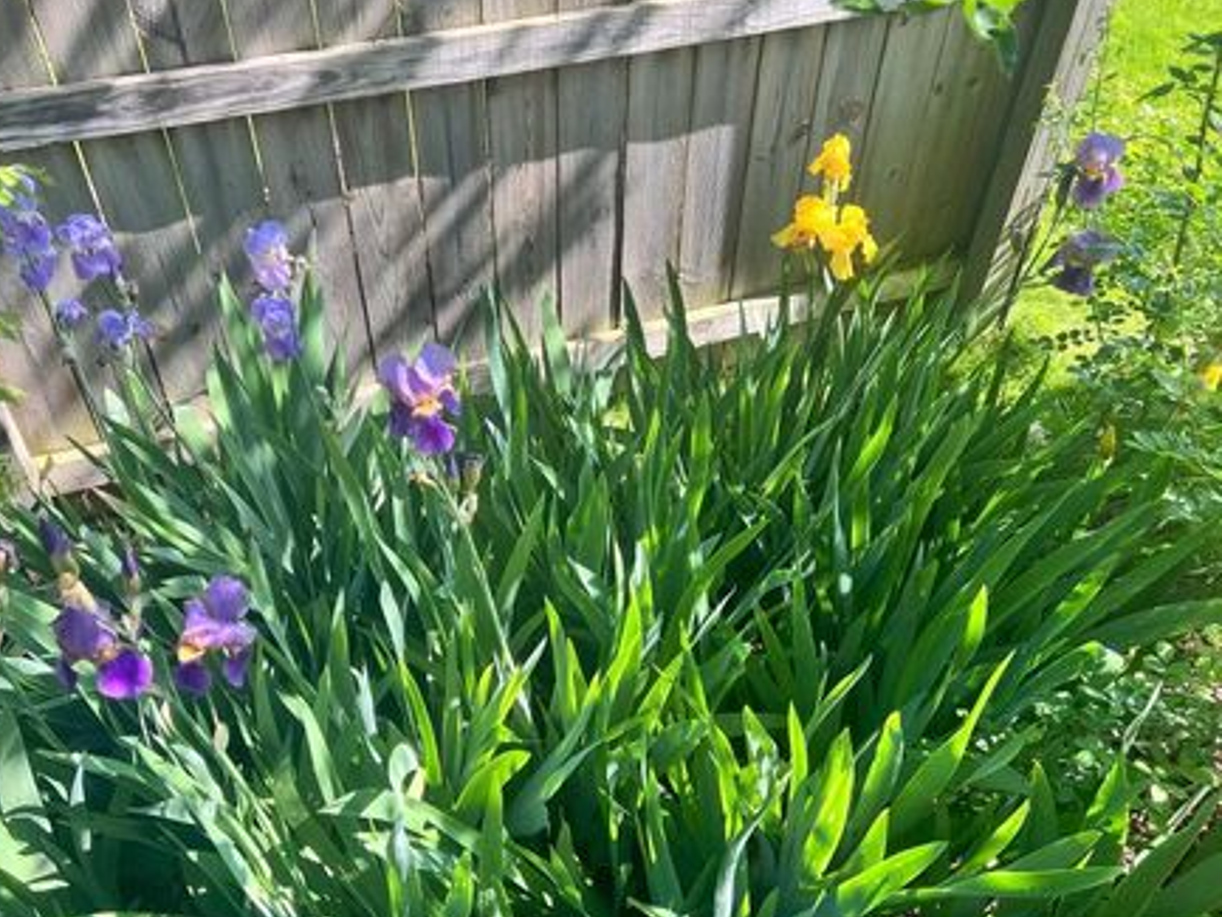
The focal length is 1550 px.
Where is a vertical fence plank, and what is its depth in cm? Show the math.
Position in the image: (777, 153)
Edges: (749, 294), (800, 29)
Span in pixels = √((800 - 749)² + (294 - 29)²) = 270 px
Real span ≈ 63.6 cm
Distance = focal length × real span / span in pixels = 1550 × 63.6 / 270 = 365.1 cm
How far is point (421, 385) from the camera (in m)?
2.209
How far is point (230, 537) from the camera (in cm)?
245.5
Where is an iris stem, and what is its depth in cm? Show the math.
Position in the image: (74, 365)
Edges: (40, 292), (105, 435)
Span in pixels = √((105 - 40)² + (435 - 292)²) = 157 px
Real span ≈ 25.9 cm
Distance = focal length × real span / span in pixels = 1550 × 25.9 / 157 = 255.7 cm
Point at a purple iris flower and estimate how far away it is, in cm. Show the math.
Position in the image: (215, 633)
Edges: (198, 692), (232, 577)
Span in pixels = √((232 - 198)² + (692 - 577)²) = 120 px
Real span ≈ 15.4 cm
Distance = focal length × real span / span in pixels = 1550 × 15.4 / 120 = 198.9 cm
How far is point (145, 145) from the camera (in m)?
3.112
